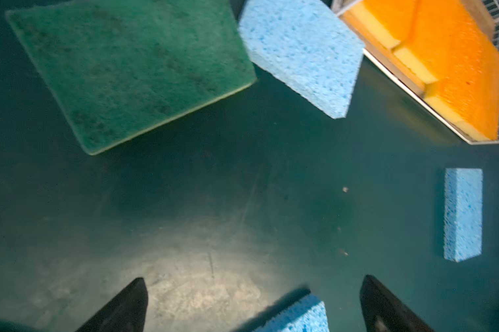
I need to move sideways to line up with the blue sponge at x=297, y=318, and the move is 3.5 cm to the right.
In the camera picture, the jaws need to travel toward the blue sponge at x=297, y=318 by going down.
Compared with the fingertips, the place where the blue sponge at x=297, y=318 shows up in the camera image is lower.
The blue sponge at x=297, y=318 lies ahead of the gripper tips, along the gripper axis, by 4.2 cm.
